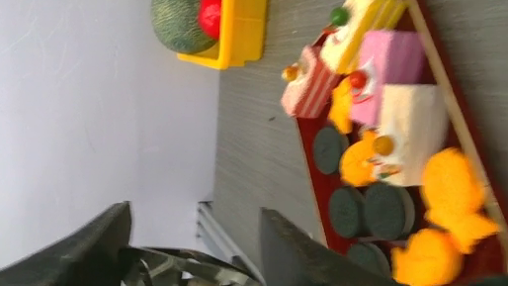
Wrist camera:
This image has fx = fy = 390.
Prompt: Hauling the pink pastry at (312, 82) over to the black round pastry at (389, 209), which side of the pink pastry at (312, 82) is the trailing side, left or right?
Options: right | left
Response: left

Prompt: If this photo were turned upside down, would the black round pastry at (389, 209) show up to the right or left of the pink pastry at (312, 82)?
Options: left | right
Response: left

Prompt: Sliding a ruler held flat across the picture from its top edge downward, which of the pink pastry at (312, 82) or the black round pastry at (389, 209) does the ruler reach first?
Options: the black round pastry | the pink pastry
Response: the pink pastry

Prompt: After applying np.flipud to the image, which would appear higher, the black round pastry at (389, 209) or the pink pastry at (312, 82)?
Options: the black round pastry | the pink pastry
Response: the black round pastry

